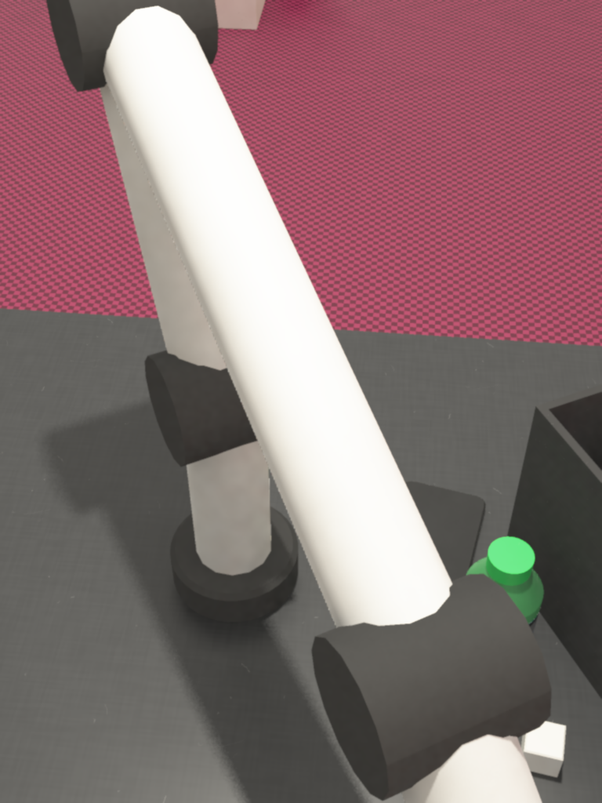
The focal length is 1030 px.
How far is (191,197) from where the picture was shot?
0.53 metres

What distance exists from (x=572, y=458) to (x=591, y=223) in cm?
208.0

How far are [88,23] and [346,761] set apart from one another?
48.9cm

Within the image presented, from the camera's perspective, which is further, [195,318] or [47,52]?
[47,52]

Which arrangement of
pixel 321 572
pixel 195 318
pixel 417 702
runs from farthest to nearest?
pixel 195 318 → pixel 321 572 → pixel 417 702

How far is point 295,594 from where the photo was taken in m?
0.79

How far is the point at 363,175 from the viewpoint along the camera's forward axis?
2.78 metres

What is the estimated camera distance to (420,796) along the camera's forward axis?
44.1 centimetres

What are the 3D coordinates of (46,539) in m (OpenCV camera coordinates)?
(-0.205, 0.111, 0.829)

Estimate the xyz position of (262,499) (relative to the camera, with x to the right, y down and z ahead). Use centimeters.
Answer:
(-2.7, 6.9, 72.2)

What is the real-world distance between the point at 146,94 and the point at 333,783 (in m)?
0.45

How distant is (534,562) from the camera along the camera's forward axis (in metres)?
0.76

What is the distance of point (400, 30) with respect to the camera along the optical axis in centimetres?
341.5

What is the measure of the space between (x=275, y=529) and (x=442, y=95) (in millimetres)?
2561

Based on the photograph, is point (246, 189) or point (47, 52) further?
point (47, 52)

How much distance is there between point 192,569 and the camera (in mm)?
765

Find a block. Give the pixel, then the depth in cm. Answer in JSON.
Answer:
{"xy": [545, 748], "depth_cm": 67.4}

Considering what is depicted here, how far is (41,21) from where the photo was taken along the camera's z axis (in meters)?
3.47
